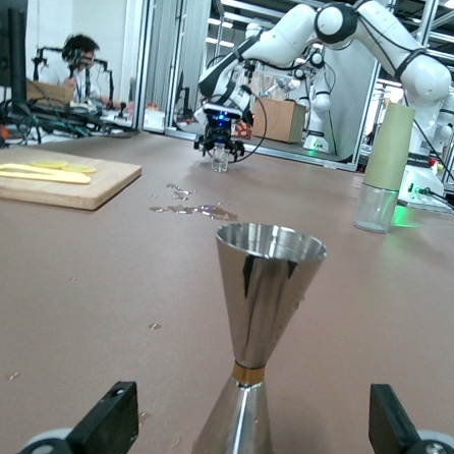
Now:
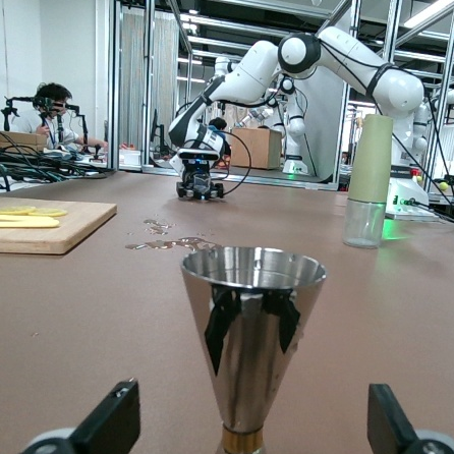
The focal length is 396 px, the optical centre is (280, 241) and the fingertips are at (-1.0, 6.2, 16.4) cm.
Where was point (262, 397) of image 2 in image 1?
[266, 342]
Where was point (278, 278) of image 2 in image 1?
[289, 252]
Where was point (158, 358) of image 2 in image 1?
[177, 310]
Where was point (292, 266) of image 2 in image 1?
[301, 243]
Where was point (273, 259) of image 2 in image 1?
[286, 236]
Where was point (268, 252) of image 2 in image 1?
[283, 231]
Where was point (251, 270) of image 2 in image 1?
[269, 243]
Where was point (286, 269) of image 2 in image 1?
[296, 245]
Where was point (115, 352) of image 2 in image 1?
[141, 301]
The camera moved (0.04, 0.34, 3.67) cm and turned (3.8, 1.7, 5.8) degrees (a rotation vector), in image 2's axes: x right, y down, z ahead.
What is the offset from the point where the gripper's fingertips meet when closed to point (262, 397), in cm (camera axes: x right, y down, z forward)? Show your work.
Same point in image 1: (266, 342)
Lens distortion: small
Corrected for the turn = (266, 342) rotated by (-3.8, -1.7, -5.8) degrees = (266, 372)
Disparity in y = 372 - 397 = -25 px
Pixels from centre = 372 - 241 = 131 px
Depth = (focal length * move down - pixels from centre * move ahead) / disparity = (396 * 0.34 - 131 * 3.67) / (-25) = (134.64 - 480.77) / (-25) = -346.13 / (-25) = 13.8 cm
Right of the camera = (x - centre x) * depth / focal length = (262 - 280) * 13.8 / 396 = -0.6 cm
Down from the camera = (y - centre y) * depth / focal length = (397 - 241) * 13.8 / 396 = 5.4 cm
From the fingertips = (right, down, depth) - fingertips = (-0.6, 5.4, 13.8) - (-1.0, 6.2, 16.4) = (0.4, -0.8, -2.6) cm
Between the fingers? maybe
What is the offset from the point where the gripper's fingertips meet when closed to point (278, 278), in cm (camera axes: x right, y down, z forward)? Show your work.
Same point in image 1: (289, 252)
Lens distortion: small
Corrected for the turn = (289, 252) rotated by (-3.8, -1.7, -5.8) degrees = (280, 278)
Disparity in x = 280 - 278 = 2 px, too small to triangulate
Estimated depth: about 14.6 cm
Right of the camera = (x - centre x) * depth / focal length = (278 - 280) * 14.6 / 396 = -0.1 cm
Down from the camera = (y - centre y) * depth / focal length = (278 - 241) * 14.6 / 396 = 1.4 cm
From the fingertips = (right, down, depth) - fingertips = (-0.1, 1.4, 14.6) - (-1.0, 6.2, 16.4) = (0.9, -4.8, -1.8) cm
Between the fingers? no
